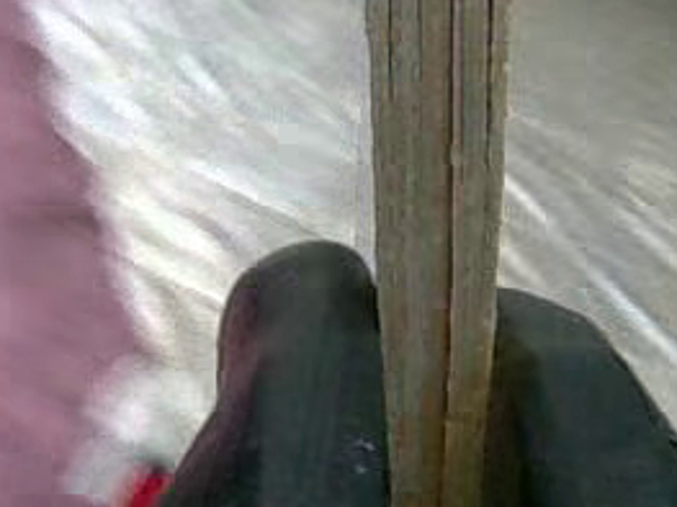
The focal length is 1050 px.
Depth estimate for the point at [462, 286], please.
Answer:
7.4 cm
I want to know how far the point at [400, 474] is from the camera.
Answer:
7.7 cm
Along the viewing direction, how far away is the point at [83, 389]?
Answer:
27.8 cm
